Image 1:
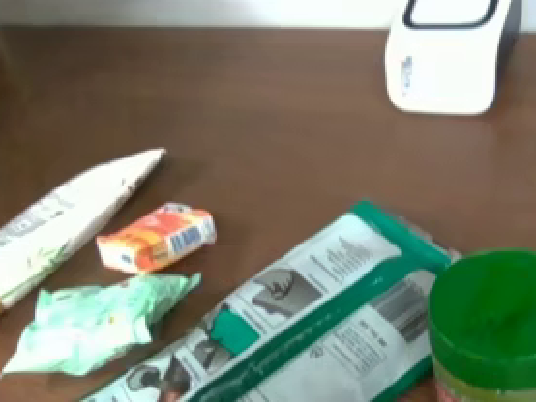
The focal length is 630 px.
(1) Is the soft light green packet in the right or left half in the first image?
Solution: left
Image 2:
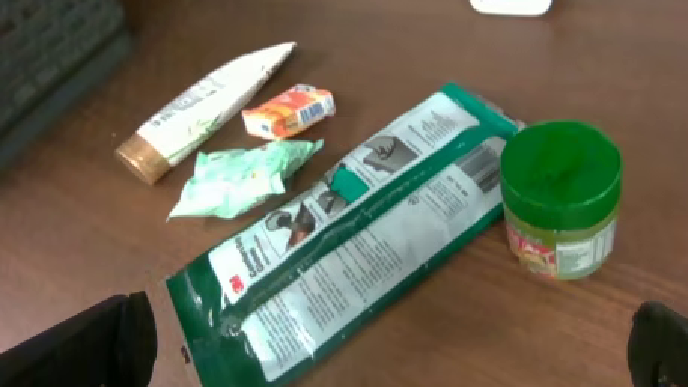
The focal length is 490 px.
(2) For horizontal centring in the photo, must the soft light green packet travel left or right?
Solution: right
